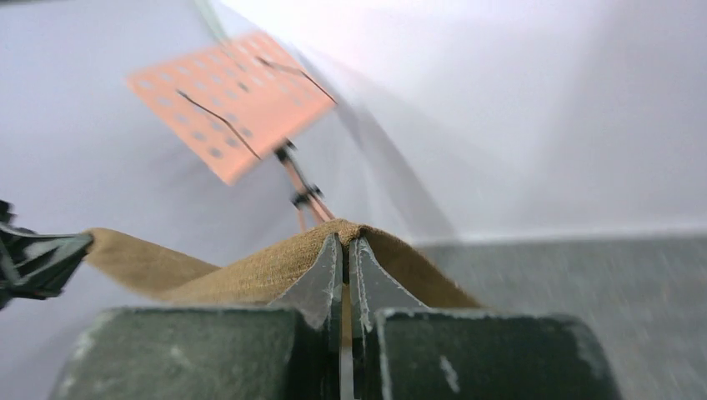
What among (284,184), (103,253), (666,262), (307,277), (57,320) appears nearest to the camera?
(307,277)

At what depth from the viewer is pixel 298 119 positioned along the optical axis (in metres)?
0.760

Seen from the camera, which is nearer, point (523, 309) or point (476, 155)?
point (523, 309)

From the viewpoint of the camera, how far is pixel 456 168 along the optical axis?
86.7 centimetres

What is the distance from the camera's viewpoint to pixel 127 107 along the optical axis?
0.853 metres

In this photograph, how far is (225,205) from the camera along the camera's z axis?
100.9cm

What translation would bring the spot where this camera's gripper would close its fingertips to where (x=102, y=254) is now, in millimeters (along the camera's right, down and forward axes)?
(-287, 45, 264)

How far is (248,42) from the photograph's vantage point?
0.837 m

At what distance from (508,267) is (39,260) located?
79.1 cm

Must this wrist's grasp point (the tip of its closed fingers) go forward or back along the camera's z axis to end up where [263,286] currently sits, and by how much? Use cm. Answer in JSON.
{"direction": "forward", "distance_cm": 2.9}

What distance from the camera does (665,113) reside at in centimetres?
59.3

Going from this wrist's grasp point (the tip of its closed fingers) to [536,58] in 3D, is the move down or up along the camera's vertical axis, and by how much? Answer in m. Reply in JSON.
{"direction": "up", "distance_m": 0.278}

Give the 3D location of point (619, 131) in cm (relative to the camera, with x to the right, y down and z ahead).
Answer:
(48.2, -12.6, 64.1)

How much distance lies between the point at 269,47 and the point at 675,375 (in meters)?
0.943

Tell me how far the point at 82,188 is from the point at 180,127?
335 millimetres

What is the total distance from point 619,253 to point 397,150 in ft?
1.709

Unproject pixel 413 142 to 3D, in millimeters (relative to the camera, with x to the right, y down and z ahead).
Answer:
(152, -147, 896)

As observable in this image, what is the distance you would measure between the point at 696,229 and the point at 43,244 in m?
1.009

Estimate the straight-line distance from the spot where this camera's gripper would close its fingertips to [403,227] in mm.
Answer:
931

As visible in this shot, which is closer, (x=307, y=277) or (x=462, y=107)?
(x=307, y=277)

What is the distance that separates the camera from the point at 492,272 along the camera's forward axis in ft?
2.577

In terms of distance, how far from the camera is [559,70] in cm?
64.6

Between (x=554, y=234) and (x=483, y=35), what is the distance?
45.3 centimetres

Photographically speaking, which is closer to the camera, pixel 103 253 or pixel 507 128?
pixel 103 253

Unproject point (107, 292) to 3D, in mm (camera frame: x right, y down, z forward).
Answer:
(-537, 202, 787)

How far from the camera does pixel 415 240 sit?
1055mm

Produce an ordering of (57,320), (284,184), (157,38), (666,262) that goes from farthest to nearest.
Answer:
(284,184), (157,38), (57,320), (666,262)
